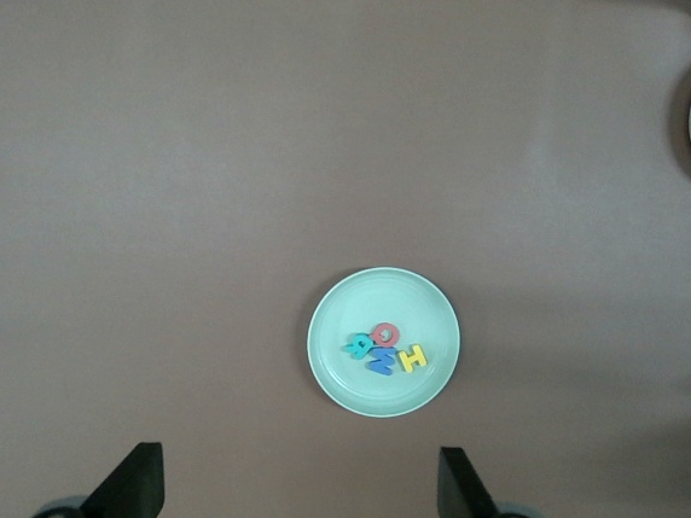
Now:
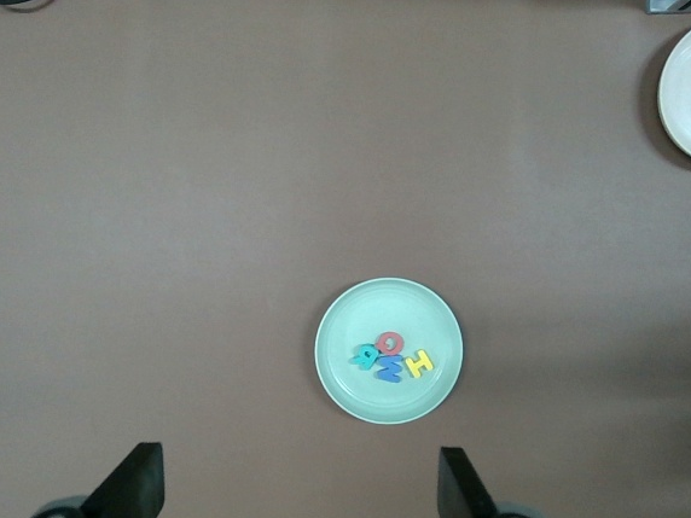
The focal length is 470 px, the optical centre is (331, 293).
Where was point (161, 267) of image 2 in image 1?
[152, 231]
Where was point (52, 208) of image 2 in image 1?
[37, 154]
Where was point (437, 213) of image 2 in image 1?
[450, 205]
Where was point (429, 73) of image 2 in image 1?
[459, 54]
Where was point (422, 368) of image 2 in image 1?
[415, 363]
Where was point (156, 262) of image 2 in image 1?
[147, 225]
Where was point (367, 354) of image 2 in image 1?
[361, 344]
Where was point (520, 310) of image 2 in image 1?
[520, 314]
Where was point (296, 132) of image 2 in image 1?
[311, 101]
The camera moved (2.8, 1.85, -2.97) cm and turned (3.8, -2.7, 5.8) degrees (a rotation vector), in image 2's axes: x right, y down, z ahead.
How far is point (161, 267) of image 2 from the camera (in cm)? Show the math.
In image 1: (152, 231)
Lens distortion: small
With the camera's turn undone = (152, 231) rotated by (-3.8, 2.7, -5.8) degrees = (174, 280)
Shift in x = 174 - 161 = 13 px
Pixels from centre = 174 - 331 = -157 px
Depth = (focal length × move right - pixels from centre × move ahead) / shift = (470 × 2.8 - (-157) × (-2.97)) / 13 = (1316 - 466.29) / 13 = 849.71 / 13 = 65.4 cm
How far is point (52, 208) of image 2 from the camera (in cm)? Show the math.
In image 1: (37, 154)
Lens distortion: small
With the camera's turn undone = (37, 154) rotated by (-3.8, 2.7, -5.8) degrees = (61, 218)
Shift in y = 218 - 208 = 10 px
Pixels from centre = 218 - 293 = -75 px
Depth = (focal length × move down - pixels from centre × move ahead) / shift = (470 × 1.85 - (-75) × (-2.97)) / 10 = (869.5 - 222.75) / 10 = 646.75 / 10 = 64.7 cm
